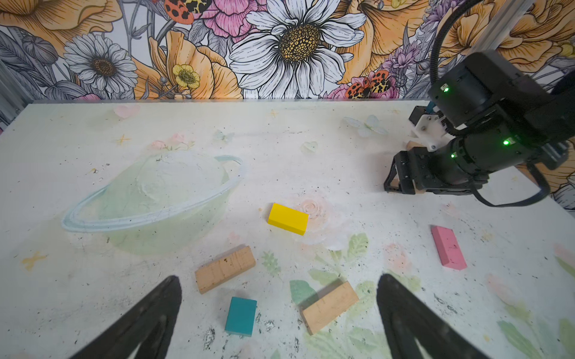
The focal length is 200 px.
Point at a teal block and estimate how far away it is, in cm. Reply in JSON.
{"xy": [240, 316], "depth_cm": 22.3}
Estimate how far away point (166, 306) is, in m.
0.08
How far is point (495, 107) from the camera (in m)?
0.23
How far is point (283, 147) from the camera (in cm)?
44.7
